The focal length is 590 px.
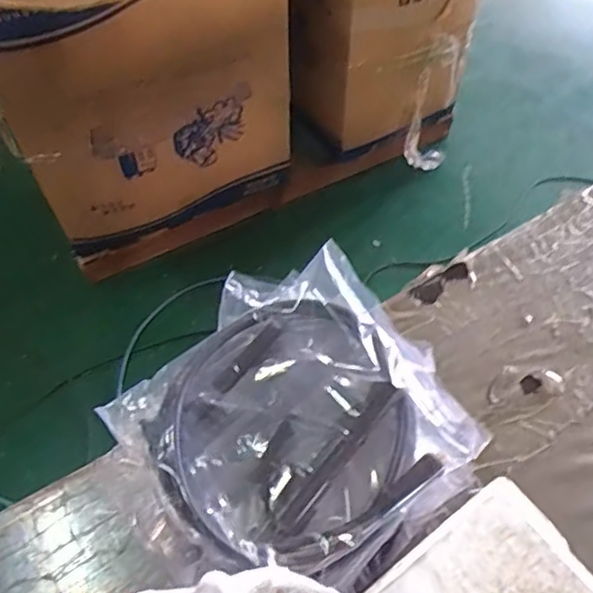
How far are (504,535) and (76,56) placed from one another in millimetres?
1144

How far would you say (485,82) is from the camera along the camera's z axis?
2093 millimetres

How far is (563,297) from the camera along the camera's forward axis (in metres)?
0.747

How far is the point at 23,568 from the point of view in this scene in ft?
1.889

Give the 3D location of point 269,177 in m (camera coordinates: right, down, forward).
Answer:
(-0.076, -0.339, 1.655)

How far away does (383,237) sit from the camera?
1.718 metres

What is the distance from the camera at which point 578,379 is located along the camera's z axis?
2.239 ft

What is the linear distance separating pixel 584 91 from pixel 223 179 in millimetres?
1348

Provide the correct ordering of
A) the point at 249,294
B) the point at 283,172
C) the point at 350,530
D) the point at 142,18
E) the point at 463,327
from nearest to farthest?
the point at 350,530, the point at 249,294, the point at 463,327, the point at 142,18, the point at 283,172

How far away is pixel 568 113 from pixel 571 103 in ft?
0.128

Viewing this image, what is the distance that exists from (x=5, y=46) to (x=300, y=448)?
102.4 centimetres

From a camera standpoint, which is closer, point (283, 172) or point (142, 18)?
point (142, 18)

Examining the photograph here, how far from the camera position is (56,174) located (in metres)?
1.367

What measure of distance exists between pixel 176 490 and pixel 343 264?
0.883 ft

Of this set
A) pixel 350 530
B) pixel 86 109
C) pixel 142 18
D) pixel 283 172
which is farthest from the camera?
pixel 283 172

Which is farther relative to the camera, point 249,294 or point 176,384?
point 249,294

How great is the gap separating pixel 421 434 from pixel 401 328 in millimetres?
152

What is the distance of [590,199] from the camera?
32.92 inches

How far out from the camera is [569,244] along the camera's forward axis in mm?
789

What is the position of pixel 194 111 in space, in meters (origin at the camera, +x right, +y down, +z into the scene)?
(-0.238, -0.434, 1.344)

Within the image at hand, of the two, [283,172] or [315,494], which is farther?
[283,172]

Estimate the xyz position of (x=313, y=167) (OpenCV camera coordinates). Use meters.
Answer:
(0.050, -0.378, 1.703)

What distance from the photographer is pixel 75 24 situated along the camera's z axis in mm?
1086
